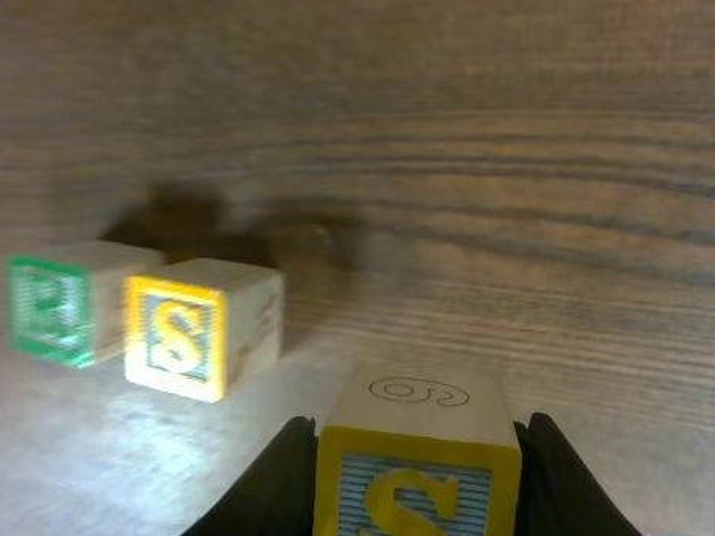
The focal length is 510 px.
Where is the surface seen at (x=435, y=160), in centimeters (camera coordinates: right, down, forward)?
(2.1, -2.9, 13.4)

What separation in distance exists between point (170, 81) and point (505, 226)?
11.1cm

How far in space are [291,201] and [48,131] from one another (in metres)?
0.10

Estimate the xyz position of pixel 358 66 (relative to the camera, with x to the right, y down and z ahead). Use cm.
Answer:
(0.0, -5.5, 13.7)

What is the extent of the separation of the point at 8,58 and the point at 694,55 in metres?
0.21

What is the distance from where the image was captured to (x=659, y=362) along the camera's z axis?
12.3 centimetres

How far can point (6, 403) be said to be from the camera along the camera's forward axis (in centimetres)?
21.3

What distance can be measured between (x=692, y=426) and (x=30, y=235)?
22.3 centimetres

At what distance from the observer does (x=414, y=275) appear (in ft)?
0.47

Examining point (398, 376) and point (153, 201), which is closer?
point (398, 376)

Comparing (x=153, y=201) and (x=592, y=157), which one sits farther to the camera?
(x=153, y=201)

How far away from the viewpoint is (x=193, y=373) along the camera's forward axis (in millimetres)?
137

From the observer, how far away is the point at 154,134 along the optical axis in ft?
0.54

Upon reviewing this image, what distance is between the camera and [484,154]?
130 mm

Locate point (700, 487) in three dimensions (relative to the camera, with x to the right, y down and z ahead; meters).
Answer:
(0.089, 0.057, 0.125)

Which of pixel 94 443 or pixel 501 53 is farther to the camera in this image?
pixel 94 443

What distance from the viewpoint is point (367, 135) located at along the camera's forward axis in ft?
0.46

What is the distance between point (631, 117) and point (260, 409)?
0.455ft

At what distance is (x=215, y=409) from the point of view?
17.6cm

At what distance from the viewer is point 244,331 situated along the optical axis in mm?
141

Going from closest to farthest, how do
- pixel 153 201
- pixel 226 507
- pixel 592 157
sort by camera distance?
1. pixel 226 507
2. pixel 592 157
3. pixel 153 201

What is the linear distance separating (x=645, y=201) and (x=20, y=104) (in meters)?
0.20

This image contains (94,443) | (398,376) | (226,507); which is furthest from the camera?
(94,443)
